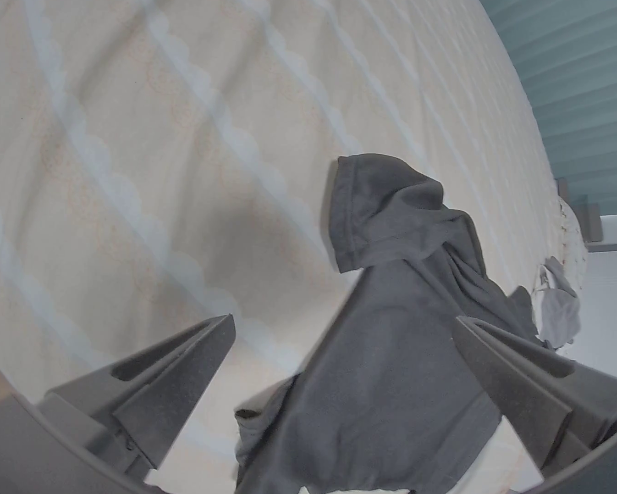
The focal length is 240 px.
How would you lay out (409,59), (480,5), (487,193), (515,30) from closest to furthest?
(409,59), (487,193), (480,5), (515,30)

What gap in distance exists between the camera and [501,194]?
34.8cm

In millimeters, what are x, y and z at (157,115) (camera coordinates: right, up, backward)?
(-90, 71, -113)

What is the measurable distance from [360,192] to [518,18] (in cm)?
150.2

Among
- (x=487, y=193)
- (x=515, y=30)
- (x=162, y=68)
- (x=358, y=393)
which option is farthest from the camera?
(x=515, y=30)

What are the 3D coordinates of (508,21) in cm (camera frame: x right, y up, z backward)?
(99.5, 111.3, -59.1)

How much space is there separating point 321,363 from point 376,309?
0.059 m

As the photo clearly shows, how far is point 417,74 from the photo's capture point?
0.224m

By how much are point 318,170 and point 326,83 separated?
77 millimetres

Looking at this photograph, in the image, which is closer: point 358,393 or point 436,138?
point 358,393

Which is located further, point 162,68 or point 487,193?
point 487,193

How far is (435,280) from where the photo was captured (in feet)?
0.699

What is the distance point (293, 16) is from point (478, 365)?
0.261 meters

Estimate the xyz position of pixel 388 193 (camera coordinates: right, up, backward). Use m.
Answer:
(0.064, 0.042, -0.181)

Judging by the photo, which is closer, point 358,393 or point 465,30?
point 358,393

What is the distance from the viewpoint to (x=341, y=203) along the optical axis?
16.6 centimetres

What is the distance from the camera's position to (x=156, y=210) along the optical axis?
4.71 inches

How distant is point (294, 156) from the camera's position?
0.156m

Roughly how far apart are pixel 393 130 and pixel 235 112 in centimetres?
15.0

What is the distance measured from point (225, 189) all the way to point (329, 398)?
6.33 inches

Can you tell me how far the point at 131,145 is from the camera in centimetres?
10.9

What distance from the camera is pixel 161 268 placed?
12.3cm

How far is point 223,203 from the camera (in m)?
0.137
